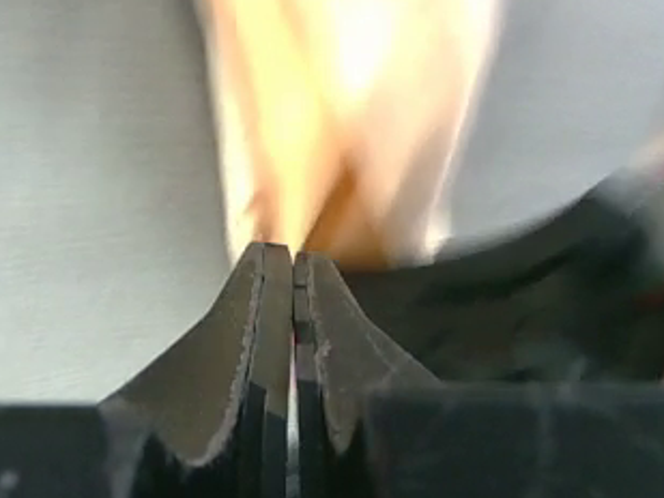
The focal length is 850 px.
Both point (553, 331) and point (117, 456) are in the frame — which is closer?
point (117, 456)

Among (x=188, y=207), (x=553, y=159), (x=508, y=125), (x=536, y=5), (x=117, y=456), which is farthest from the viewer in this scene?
(x=553, y=159)

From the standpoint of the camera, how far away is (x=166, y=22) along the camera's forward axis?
0.209 m

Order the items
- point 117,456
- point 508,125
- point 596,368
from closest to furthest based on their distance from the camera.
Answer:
point 117,456 < point 596,368 < point 508,125

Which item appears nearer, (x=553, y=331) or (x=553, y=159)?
(x=553, y=331)

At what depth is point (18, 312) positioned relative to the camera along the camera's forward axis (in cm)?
22.0

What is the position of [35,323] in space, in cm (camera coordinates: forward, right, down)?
(22.6, -7.9, 2.0)

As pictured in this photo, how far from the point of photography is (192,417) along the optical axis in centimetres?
7.7

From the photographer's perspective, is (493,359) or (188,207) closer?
(493,359)

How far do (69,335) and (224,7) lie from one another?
10.1 centimetres

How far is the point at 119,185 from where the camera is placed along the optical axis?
0.223 m

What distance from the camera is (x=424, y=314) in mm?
219

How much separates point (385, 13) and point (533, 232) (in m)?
0.078

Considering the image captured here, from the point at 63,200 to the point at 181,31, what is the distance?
53 mm

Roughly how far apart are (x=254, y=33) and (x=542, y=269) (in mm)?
92

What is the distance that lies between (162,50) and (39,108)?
0.035 m

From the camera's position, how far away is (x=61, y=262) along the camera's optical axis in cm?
22.2

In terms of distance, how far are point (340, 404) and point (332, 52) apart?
0.537ft

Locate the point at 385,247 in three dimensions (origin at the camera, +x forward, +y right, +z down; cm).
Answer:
(25.0, 1.6, -0.1)

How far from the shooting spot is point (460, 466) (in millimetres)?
34

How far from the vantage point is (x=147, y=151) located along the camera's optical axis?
0.224 m

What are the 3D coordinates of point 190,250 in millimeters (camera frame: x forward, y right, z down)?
(253, -43, 0)

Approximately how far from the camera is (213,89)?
9.05 inches
